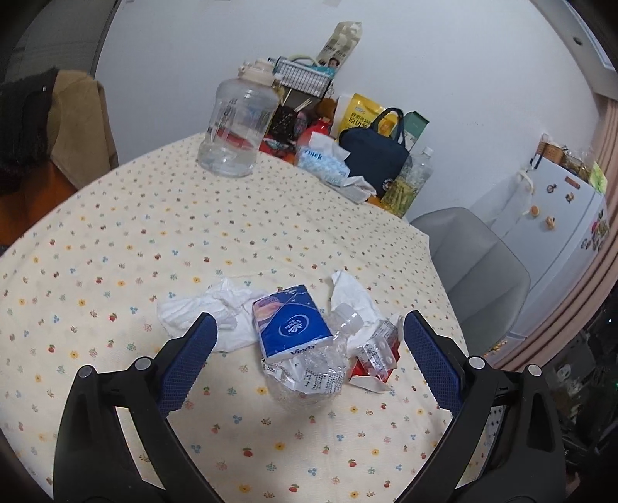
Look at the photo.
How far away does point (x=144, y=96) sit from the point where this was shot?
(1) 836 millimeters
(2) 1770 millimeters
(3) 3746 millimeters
1
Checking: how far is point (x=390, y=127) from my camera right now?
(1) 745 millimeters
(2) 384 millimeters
1
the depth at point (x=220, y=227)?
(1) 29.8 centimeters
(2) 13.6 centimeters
1
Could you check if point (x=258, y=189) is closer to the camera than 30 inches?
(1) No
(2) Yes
2
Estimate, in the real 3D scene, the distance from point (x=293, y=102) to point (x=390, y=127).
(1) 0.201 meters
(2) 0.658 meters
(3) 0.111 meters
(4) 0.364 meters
4
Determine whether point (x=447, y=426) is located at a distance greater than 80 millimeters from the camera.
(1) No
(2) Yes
2
